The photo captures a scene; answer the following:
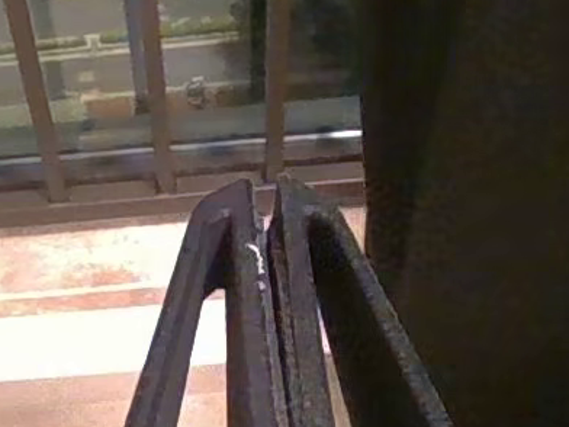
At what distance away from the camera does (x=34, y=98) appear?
1.014 meters

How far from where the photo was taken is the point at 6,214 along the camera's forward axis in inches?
43.90

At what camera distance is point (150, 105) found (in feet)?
3.453

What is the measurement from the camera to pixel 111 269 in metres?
1.126

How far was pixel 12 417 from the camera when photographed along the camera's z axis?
4.268ft

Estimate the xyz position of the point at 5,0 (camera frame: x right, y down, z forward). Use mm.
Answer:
(-276, -211, 924)

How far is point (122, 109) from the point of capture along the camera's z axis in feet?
3.518

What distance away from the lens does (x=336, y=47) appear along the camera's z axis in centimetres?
105.9

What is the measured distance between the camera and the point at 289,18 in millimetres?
1001

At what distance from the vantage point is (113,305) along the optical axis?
3.695ft
